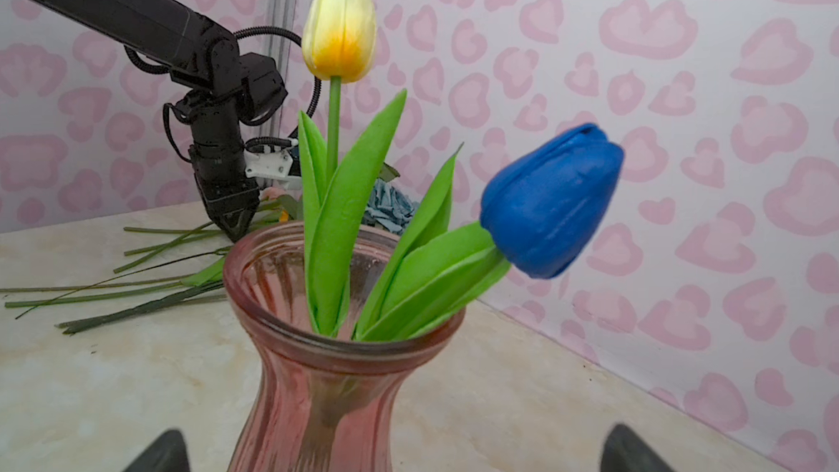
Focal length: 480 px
> If the yellow tulip at <341, 24> gets picked up only if it is not closer to the camera than the blue tulip at <547, 198>, does the yellow tulip at <341, 24> get picked up?
yes
> If a laser dot intended for the blue tulip at <547, 198> fell on the green stem at <332, 158>, would the dot be off to the right or left of where it should be?
left
> Does reaching the blue tulip at <547, 198> with the camera take a longer move than reaching the yellow tulip at <341, 24>?
no
> Should I tell a person facing the camera to turn to their left from the yellow tulip at <341, 24> to find the blue tulip at <547, 198>?
yes
